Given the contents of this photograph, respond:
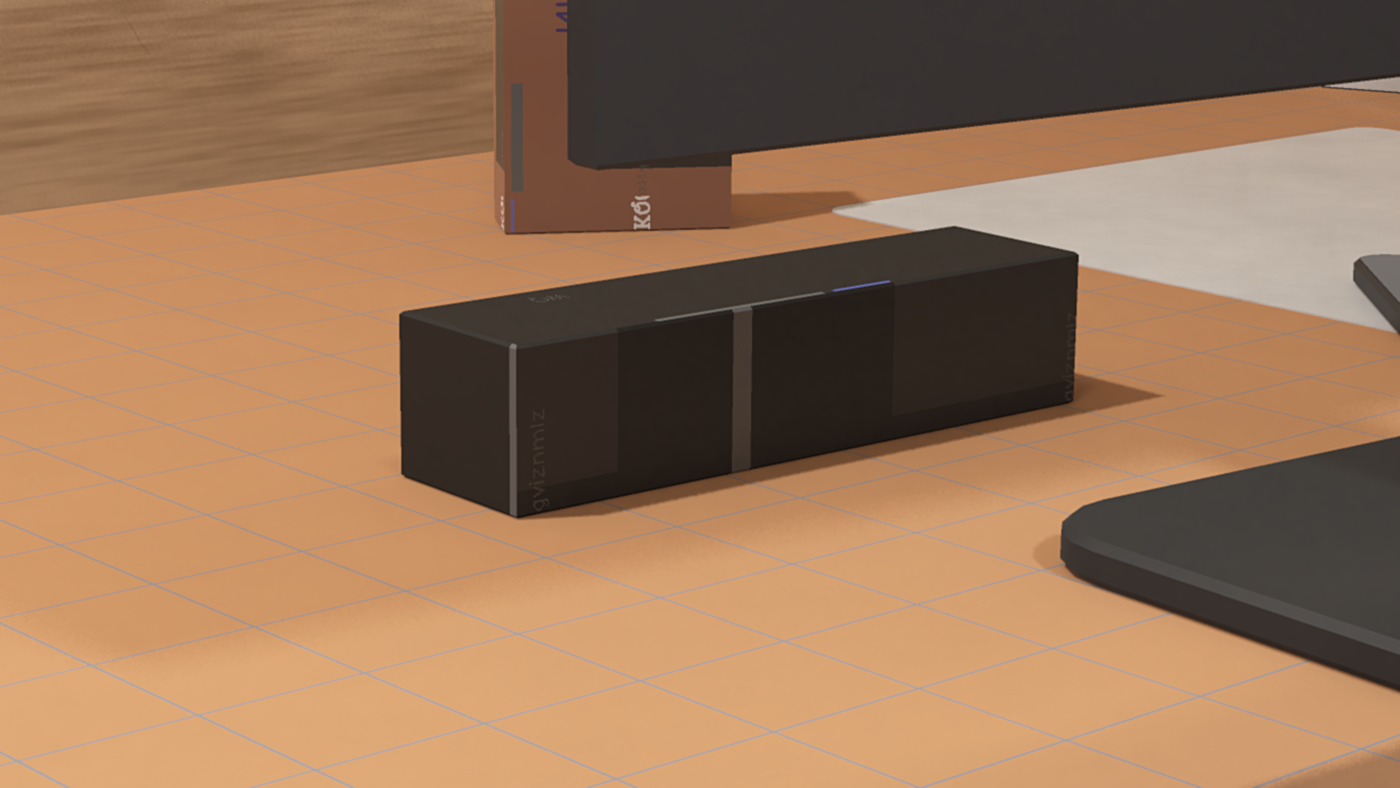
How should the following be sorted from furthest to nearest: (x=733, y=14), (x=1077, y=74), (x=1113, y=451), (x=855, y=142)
(x=855, y=142) > (x=1113, y=451) > (x=1077, y=74) > (x=733, y=14)

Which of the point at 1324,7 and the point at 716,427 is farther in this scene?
the point at 716,427

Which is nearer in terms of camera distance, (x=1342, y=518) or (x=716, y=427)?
(x=1342, y=518)

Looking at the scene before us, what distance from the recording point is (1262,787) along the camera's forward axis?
0.57 metres

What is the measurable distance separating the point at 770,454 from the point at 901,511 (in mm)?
48

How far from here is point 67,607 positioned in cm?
66.2

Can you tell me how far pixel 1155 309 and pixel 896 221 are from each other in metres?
0.15

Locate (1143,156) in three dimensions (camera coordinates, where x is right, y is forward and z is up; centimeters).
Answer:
(16.9, 122.4, 9.1)

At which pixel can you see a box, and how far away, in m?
[730,366], 0.761 m

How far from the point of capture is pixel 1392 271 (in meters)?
0.97

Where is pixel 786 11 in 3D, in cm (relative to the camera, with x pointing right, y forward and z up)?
(1.4, 52.1, 6.2)

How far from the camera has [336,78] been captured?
135.7cm

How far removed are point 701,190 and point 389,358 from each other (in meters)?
0.21

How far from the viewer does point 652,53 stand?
1.661 ft

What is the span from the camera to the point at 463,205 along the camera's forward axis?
3.645 feet

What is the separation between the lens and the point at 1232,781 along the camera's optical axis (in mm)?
570

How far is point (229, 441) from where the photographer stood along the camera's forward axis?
795mm

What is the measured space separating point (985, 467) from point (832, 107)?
0.26 m
